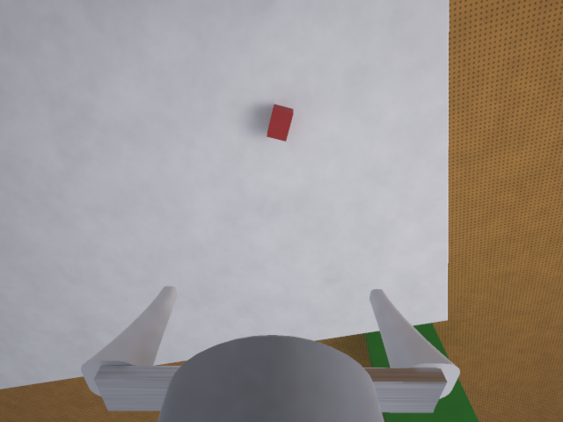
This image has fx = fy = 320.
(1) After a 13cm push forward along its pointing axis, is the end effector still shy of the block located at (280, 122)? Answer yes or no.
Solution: Yes.
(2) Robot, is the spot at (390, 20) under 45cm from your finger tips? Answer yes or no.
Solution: Yes.
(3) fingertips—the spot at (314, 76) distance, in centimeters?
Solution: About 30.9cm from the spot at (314, 76).
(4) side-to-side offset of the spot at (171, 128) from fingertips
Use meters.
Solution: Just about 0.141m left.
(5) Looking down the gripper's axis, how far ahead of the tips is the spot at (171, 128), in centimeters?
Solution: Approx. 30.5cm.
